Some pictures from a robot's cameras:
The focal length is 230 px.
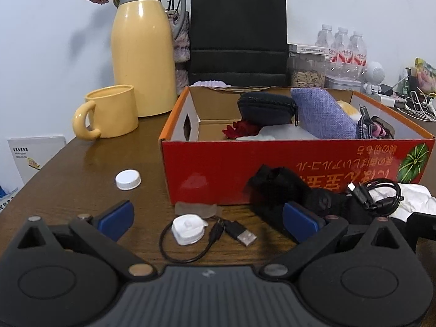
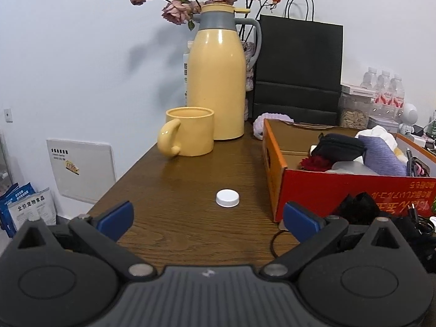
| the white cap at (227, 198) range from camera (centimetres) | 29.0 |
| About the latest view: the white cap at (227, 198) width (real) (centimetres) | 3.1 |
